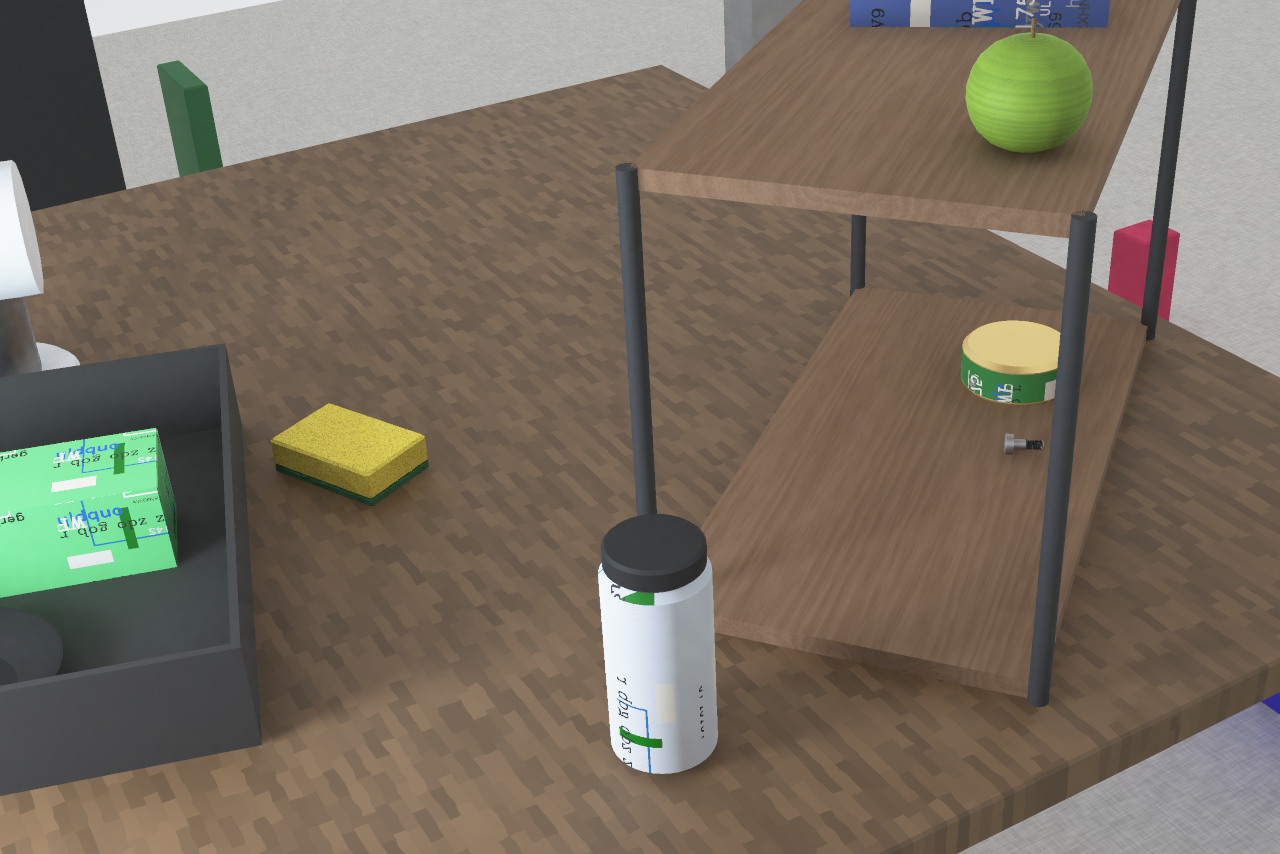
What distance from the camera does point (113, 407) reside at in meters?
1.287

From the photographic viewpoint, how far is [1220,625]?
3.419 ft

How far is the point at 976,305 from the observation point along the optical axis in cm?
141.4

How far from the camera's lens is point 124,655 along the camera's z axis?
106.8 cm

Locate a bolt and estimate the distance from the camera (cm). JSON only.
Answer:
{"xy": [1020, 444], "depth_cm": 119.8}

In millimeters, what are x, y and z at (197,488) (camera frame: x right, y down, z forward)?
(-336, 47, 1241)

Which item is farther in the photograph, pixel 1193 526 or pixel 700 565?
pixel 1193 526

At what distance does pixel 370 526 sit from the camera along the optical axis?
1.189 m

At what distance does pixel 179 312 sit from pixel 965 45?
79.2 cm

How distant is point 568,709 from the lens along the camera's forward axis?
1.004 meters

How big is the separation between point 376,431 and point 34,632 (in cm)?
29.6

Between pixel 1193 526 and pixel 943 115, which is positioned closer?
pixel 943 115

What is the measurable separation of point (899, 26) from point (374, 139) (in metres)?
0.909

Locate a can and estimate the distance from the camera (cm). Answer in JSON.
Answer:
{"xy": [1011, 362], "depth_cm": 125.2}

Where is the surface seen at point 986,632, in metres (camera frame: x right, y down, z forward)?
(0.218, 0.129, 1.027)

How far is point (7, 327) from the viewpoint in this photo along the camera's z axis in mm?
1293

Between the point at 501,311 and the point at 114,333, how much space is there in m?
0.352

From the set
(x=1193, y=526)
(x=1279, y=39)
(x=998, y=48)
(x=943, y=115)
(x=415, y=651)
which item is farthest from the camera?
(x=1279, y=39)

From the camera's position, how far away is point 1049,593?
37.04 inches
